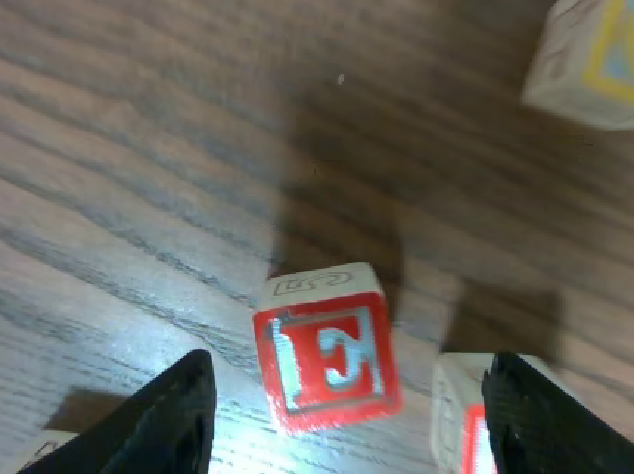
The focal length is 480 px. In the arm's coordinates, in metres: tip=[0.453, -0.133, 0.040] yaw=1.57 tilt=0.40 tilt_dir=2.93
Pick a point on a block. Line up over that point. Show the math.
Block: at (322, 318)
Spot straight below the gripper: (338, 356)
Error right in the image ≈ -0.004 m
Error up in the image ≈ 0.009 m
Image right, in the arm's axes = (cos(yaw), sin(yaw)) = (cos(1.57), sin(1.57)) = (0.001, 1.000)
Image up, in the arm's axes = (-sin(yaw), cos(yaw)) = (-1.000, 0.001)
Move = error right · image right + error up · image up = -0.004 · (0.001, 1.000) + 0.009 · (-1.000, 0.001) = (-0.009, -0.004) m
Target = tip + move = (0.453, -0.133) + (-0.009, -0.004) = (0.444, -0.137) m
Distance to move = √((-0.009)² + (-0.004)²) = 0.010 m
Lined up already (within 0.02 m)? 0.010 < 0.02, so yes
